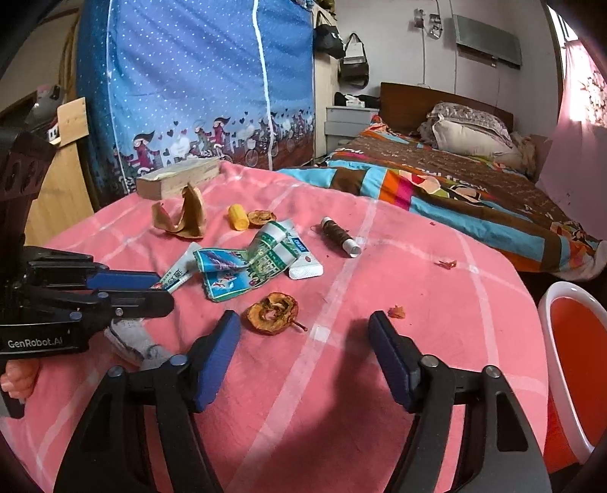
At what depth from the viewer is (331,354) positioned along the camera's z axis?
0.104m

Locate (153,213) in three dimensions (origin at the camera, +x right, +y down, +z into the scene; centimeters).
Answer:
(-14.0, -3.8, 18.7)

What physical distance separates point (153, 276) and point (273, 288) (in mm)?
87

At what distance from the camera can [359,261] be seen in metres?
0.166

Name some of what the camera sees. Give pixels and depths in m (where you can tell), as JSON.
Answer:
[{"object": "dried fruit core", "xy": [272, 313], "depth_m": 0.125}, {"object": "bed", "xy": [474, 190], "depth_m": 0.648}, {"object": "brown thread spool", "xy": [340, 237]}, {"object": "yellow cap", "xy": [238, 217], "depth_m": 0.204}]

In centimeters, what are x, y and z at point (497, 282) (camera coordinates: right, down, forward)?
(16.9, 2.5, 14.6)

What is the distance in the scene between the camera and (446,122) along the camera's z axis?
1320 mm

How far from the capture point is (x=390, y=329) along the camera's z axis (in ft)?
0.311

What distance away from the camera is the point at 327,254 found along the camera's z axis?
0.176 m

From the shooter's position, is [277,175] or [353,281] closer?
[353,281]

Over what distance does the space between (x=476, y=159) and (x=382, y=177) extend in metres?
1.389

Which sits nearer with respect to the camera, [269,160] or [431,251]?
[431,251]

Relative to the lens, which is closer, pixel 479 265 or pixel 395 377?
pixel 395 377

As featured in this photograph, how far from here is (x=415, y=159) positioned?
1020 millimetres

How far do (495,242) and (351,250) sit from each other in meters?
0.473

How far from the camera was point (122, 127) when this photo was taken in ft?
1.634

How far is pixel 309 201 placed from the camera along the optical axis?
0.259 meters

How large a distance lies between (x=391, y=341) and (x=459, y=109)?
2.133 m
